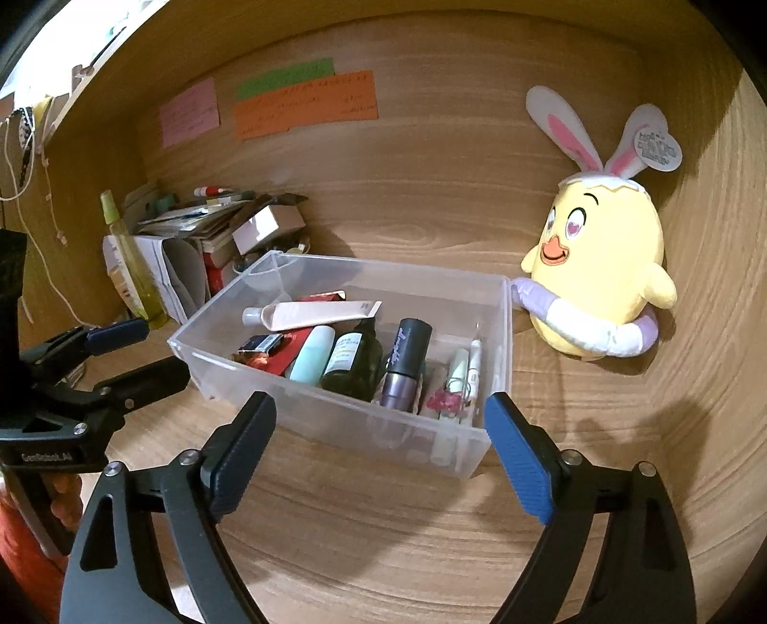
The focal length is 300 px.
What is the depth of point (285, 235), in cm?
37.1
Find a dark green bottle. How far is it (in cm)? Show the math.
Pixel: (355, 358)
Edge pixels: (333, 349), (379, 362)
Size in the image = sqrt((379 - 333)^2 + (362 - 349)^2) = 48 px
True size: about 3.9 cm
Depth = focal length * true size / size in the image = 300 * 3.9 / 48 = 24.4 cm
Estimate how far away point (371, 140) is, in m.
0.307
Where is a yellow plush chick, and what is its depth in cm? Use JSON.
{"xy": [598, 254], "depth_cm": 18.1}
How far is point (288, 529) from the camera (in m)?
0.157
